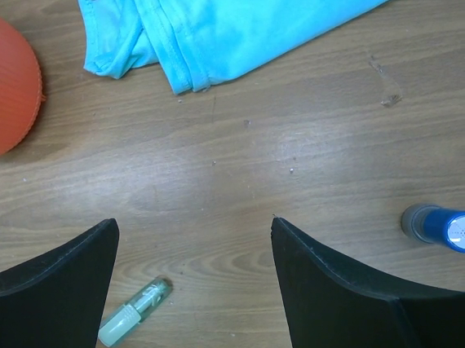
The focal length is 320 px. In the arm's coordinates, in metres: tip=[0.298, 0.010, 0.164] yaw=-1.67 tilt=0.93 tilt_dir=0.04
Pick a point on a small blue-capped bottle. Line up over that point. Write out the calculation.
Small blue-capped bottle: at (431, 223)
Where the gripper would land: (230, 212)
Gap right in the image: about 0.150 m
Gap up in the image: about -0.007 m
Image right, in the arm's axes = (cos(yaw), sin(yaw)) = (cos(-1.67), sin(-1.67)) = (-0.099, -0.995)
Image up, in the arm's axes = (-sin(yaw), cos(yaw)) = (0.995, -0.099)
Move = gap right * image right + gap up * image up = 0.150 * (-0.099, -0.995) + (-0.007) * (0.995, -0.099) = (-0.022, -0.149) m
Target = tip + move = (0.298, 0.010) + (-0.022, -0.149) = (0.276, -0.139) m
Distance to move = sqrt((-0.022)^2 + (-0.149)^2) = 0.151 m
Lined up before moving (within 0.02 m)? 0.151 >= 0.02, so no
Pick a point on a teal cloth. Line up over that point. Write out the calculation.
Teal cloth: at (208, 35)
Where the gripper would land: (230, 212)
Gap right in the image: about -0.014 m
Gap up in the image: about 0.158 m
Image right, in the arm's axes = (cos(yaw), sin(yaw)) = (cos(-1.67), sin(-1.67)) = (-0.099, -0.995)
Image up, in the arm's axes = (-sin(yaw), cos(yaw)) = (0.995, -0.099)
Move = gap right * image right + gap up * image up = -0.014 * (-0.099, -0.995) + 0.158 * (0.995, -0.099) = (0.159, -0.002) m
Target = tip + move = (0.298, 0.010) + (0.159, -0.002) = (0.457, 0.008) m
Distance to move = sqrt(0.159^2 + (-0.002)^2) = 0.159 m
Lined up before moving (within 0.02 m)? 0.159 >= 0.02, so no
